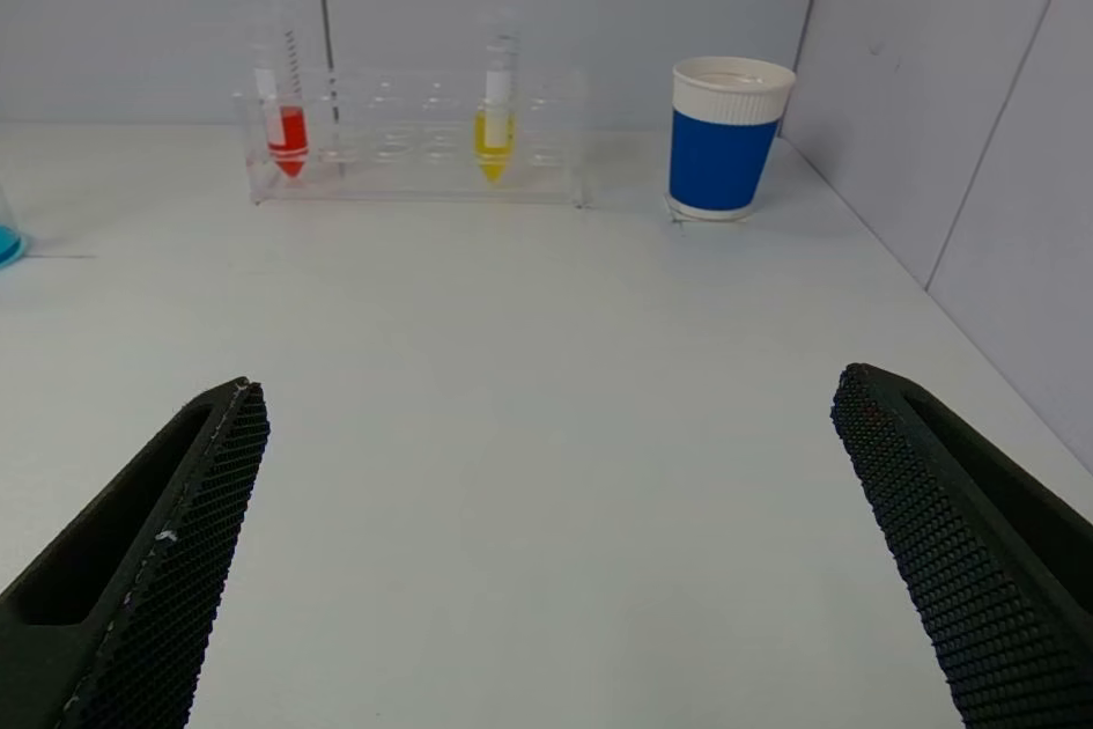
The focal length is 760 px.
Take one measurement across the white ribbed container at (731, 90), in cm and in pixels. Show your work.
Physical span ≈ 10.8 cm
Opposite edges: (727, 219), (735, 57)
Span in pixels = √((735 - 727)² + (219 - 57)²) = 162 px
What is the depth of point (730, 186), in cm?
49.8
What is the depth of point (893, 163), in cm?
48.4
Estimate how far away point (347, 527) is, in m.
0.289
